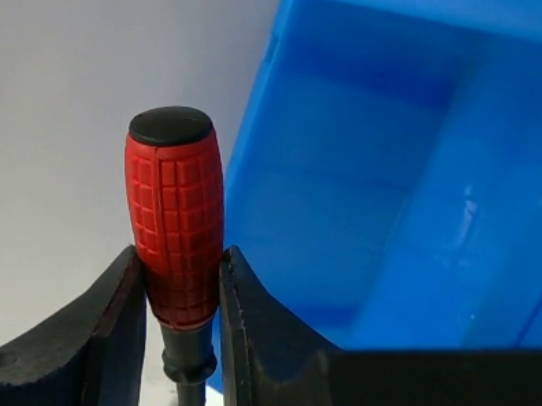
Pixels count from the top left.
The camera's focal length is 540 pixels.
How much distance separates the camera from the red screwdriver handle located at (171,151)? (in cm) Number only.
11.9
Relative to the gripper, how far over to the left or right is the red screwdriver handle located at (171,151)? (in cm) Number only. Use signs: + is right.
-0.2
